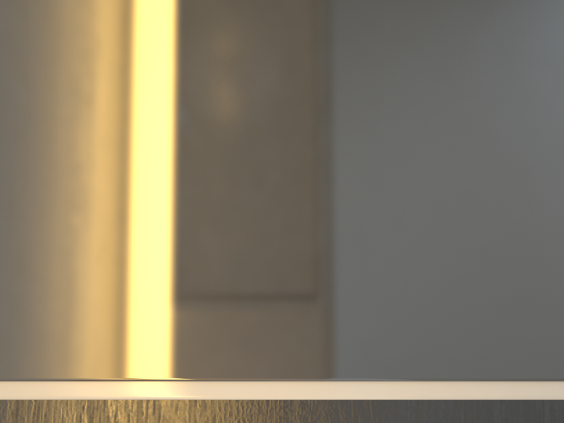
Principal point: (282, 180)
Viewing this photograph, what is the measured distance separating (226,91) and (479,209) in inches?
5.6

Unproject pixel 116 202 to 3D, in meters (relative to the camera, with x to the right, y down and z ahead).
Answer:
(-0.08, 0.01, 0.25)

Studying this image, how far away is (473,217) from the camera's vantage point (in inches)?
9.7

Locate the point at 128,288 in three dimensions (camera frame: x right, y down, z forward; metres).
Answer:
(-0.08, 0.05, 0.24)

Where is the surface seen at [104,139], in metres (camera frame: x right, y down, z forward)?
(-0.09, -0.02, 0.25)

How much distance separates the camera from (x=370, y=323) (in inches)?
9.5

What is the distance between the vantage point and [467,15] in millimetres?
252

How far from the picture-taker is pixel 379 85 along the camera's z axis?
0.25 metres

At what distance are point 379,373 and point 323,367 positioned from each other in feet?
0.09

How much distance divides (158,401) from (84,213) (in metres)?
0.10

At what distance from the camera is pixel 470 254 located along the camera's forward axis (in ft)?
0.80

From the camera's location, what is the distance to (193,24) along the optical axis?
0.25 metres

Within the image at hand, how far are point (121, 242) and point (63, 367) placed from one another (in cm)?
7

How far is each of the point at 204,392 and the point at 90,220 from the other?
0.34 ft

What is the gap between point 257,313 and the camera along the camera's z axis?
24cm

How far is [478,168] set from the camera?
247 mm

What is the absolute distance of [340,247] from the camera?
9.6 inches

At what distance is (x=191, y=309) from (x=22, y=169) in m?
0.11
